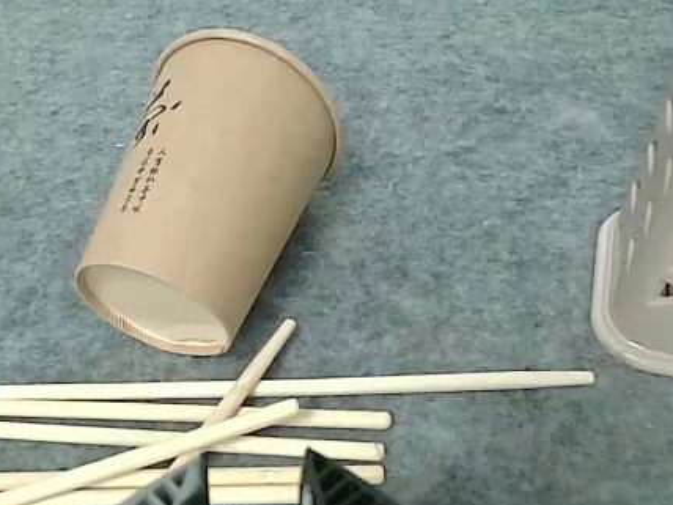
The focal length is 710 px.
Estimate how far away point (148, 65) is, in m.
0.33
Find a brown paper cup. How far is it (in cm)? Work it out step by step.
Location: (231, 148)
Edges: (154, 345), (272, 42)
Span in the image = sqrt((272 - 154)**2 + (345 - 42)**2) = 325 px
True span ~ 10.0 cm
Depth = focal length * true span / span in the image = 710 * 10.0 / 325 = 21.8 cm
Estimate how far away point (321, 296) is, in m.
0.24
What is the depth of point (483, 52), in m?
0.30
